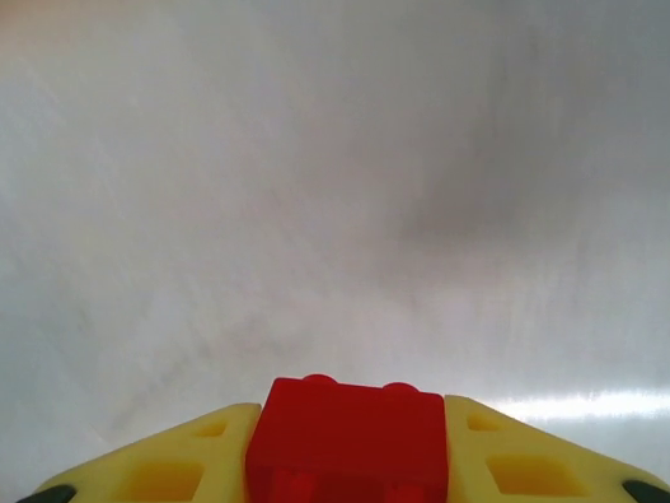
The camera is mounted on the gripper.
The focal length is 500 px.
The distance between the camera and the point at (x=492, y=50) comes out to 15 centimetres.
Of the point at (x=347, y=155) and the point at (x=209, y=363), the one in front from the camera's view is the point at (x=347, y=155).
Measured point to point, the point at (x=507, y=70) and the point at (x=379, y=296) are 8 centimetres apart.
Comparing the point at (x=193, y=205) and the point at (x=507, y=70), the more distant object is the point at (x=193, y=205).
